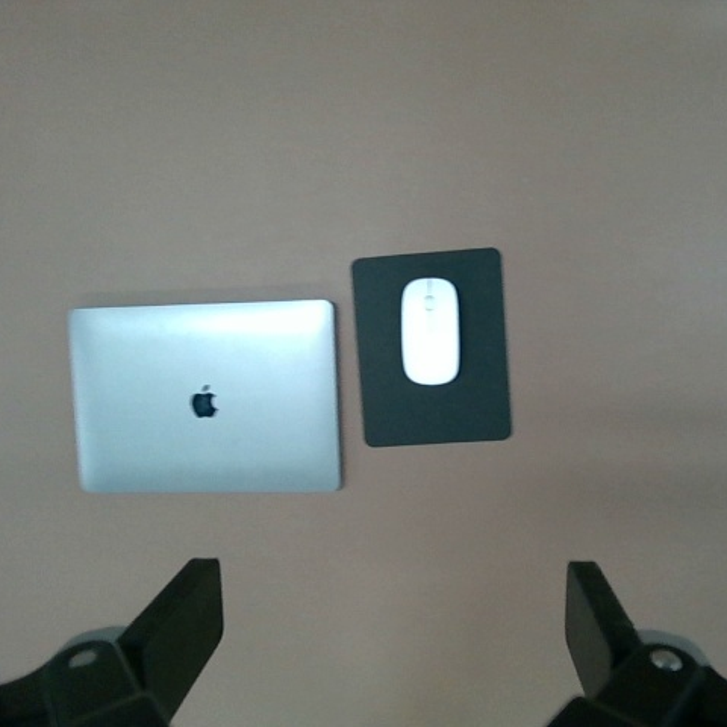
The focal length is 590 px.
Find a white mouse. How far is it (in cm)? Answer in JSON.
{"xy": [430, 302], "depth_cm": 62.2}
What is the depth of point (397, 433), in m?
0.65
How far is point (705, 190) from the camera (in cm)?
61.1
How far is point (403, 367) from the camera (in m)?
0.64
